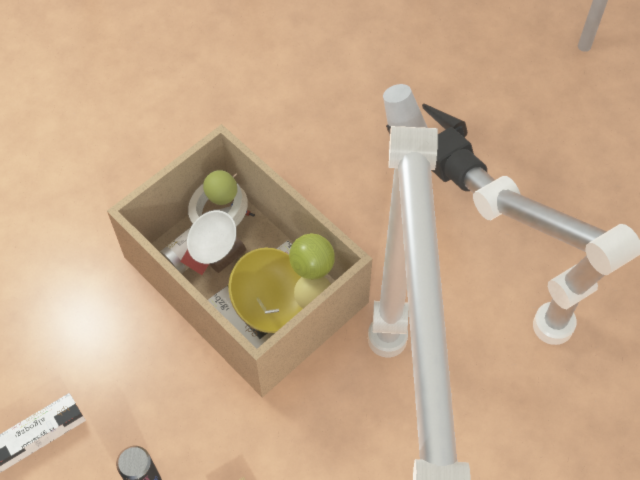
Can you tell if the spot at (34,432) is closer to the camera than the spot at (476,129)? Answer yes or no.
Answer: yes
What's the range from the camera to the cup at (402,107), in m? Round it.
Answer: roughly 1.9m
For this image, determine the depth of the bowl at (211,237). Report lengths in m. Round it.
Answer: roughly 1.7m
